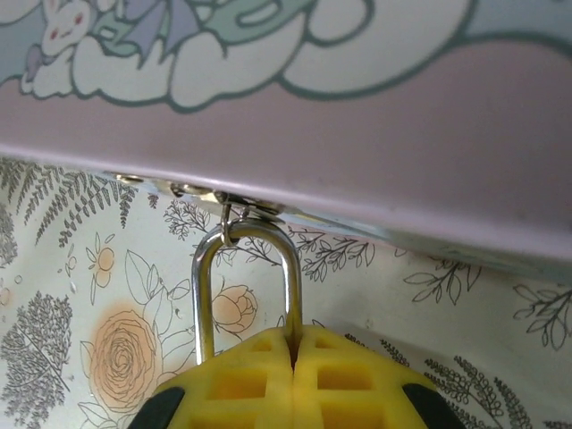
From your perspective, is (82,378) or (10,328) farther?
(10,328)

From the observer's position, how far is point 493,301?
0.285 feet

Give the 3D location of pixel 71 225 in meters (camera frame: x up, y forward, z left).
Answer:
(-0.006, 0.172, 0.108)

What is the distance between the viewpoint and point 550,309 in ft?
0.267

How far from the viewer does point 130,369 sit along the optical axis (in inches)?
5.35

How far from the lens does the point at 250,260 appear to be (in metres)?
0.121

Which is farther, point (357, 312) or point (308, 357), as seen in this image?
point (357, 312)

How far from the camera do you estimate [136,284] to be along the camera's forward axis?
14.4 centimetres

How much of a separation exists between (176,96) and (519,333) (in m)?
0.091

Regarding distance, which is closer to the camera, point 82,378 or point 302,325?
point 302,325

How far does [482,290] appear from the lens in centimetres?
8.8

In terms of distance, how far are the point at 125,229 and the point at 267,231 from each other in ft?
0.317

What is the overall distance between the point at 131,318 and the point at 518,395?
0.434 feet

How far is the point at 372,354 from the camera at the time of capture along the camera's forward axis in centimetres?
7.5

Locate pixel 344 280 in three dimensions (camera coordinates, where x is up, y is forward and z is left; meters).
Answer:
(-0.020, 0.105, -0.017)

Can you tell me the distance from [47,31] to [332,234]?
0.084 m

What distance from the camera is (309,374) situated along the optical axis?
0.067 meters
